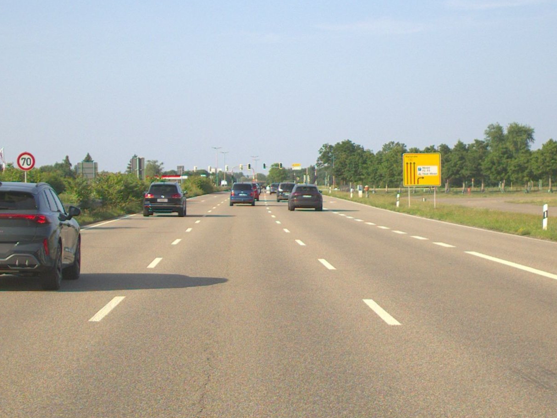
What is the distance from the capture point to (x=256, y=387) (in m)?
12.2

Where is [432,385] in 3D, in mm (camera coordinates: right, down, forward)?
(1196, 1356, 12166)

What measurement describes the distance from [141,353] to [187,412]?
3.70 meters

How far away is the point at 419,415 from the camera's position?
1067 centimetres

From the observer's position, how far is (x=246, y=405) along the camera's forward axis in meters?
11.1

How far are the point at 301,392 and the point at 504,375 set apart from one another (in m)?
2.03

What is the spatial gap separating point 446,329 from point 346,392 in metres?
5.49

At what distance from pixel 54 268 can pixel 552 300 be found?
690 centimetres

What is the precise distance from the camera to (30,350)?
1472cm

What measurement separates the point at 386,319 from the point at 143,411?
7833 mm

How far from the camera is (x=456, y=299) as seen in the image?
21.8 m

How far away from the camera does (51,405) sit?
36.1ft

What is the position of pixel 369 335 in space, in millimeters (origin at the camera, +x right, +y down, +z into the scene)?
(947, 1310, 16349)

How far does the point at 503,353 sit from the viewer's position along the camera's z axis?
1479 cm

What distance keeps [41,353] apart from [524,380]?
4.43 m

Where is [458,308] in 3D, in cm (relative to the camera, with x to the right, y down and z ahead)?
(231, 127, 2011)

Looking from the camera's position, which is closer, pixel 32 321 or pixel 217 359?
pixel 217 359

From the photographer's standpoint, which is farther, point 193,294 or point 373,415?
point 193,294

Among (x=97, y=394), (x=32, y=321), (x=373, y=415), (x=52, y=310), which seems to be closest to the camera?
(x=373, y=415)

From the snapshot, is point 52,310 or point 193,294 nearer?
point 52,310

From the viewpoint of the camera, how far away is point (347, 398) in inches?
454

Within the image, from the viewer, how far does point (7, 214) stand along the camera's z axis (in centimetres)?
2119

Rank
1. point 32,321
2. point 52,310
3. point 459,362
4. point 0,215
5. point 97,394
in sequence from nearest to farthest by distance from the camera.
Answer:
1. point 97,394
2. point 459,362
3. point 32,321
4. point 52,310
5. point 0,215
